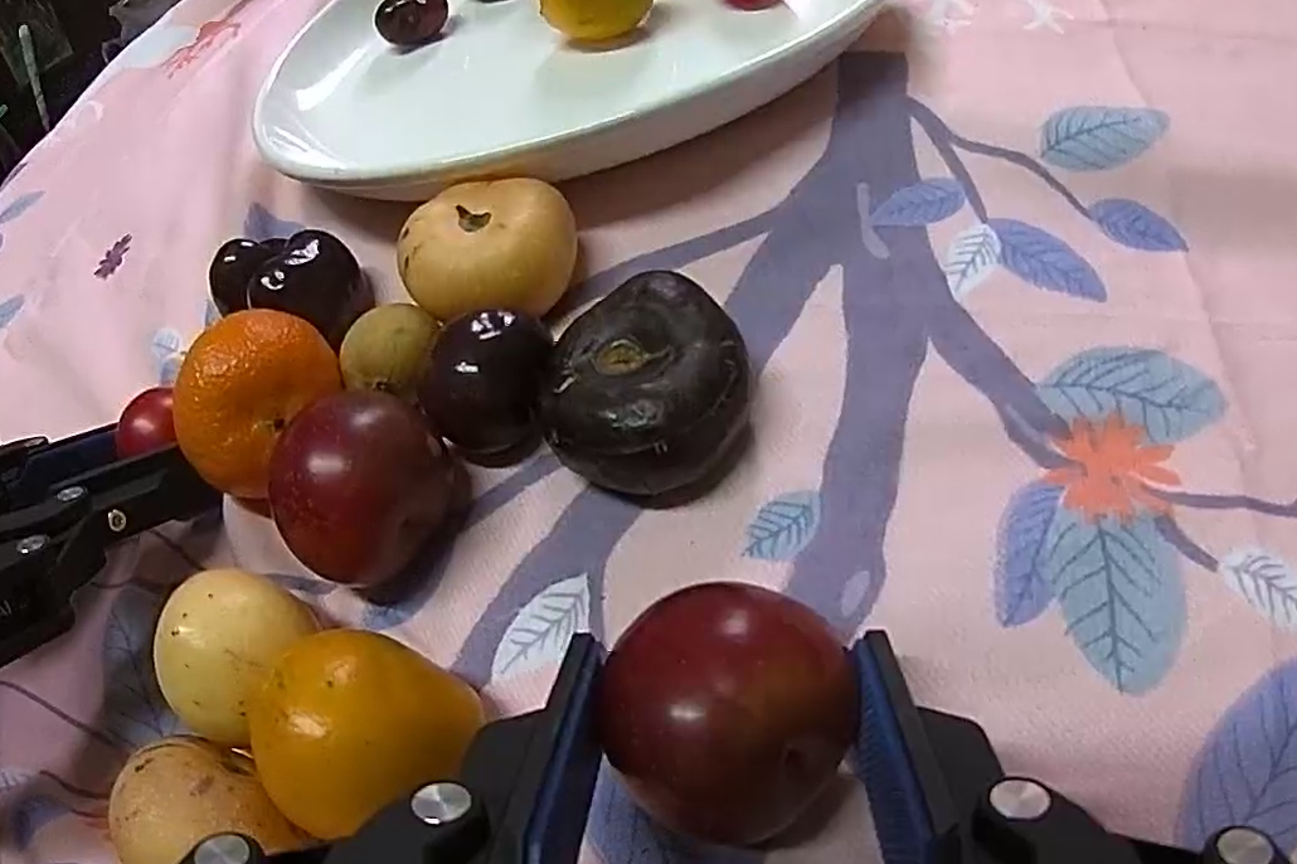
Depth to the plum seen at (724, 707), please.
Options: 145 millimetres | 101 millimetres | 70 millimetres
101 millimetres

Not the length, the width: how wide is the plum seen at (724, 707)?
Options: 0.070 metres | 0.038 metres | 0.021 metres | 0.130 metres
0.038 metres

